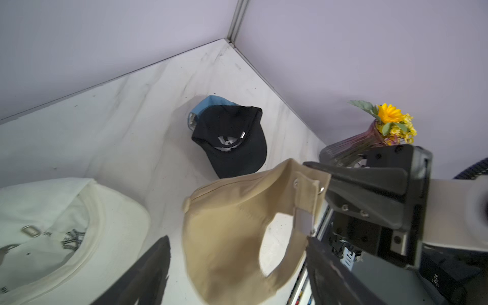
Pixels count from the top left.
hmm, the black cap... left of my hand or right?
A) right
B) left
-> B) left
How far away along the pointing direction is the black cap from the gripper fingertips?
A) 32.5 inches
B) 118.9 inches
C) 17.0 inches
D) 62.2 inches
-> C) 17.0 inches
